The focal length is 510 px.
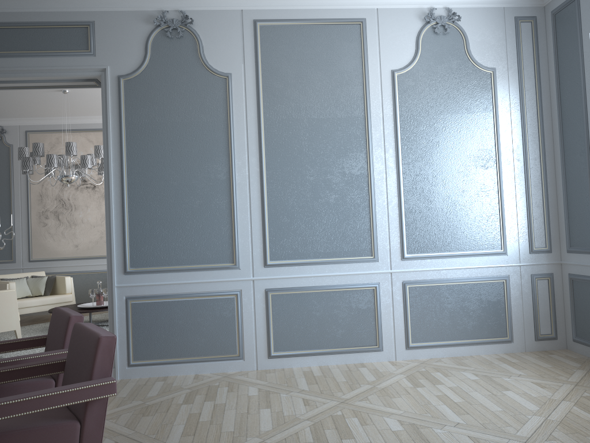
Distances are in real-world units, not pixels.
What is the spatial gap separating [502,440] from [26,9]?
4.04m

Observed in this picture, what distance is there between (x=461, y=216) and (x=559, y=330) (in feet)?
3.80

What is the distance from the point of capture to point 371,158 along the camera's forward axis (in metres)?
3.83

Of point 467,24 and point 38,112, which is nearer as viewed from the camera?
point 467,24

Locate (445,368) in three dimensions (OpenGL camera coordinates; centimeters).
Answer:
(104, -108, -354)

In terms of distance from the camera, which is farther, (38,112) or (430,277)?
(38,112)

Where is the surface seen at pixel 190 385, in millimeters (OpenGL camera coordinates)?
(-697, -1151, -3404)

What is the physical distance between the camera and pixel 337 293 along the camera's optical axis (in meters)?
3.78

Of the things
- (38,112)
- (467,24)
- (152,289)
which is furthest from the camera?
(38,112)

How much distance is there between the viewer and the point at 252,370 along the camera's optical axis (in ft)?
12.2

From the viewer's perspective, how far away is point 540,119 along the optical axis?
13.0 ft

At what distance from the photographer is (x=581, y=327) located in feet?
12.2

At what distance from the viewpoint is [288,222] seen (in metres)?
3.77

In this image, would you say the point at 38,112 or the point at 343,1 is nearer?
the point at 343,1

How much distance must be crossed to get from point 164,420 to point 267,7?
9.52 ft

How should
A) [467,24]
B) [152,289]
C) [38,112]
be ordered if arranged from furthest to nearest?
[38,112] → [467,24] → [152,289]

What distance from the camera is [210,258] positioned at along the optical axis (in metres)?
3.72

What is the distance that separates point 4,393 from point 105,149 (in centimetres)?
186

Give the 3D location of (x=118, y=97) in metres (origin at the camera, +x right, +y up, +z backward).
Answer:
(-1.28, 0.84, -3.71)

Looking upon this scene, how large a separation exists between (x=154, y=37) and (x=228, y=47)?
545 millimetres

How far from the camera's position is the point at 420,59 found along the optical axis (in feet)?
12.8

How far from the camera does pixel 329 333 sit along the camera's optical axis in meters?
3.76

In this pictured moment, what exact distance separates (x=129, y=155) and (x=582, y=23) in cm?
333
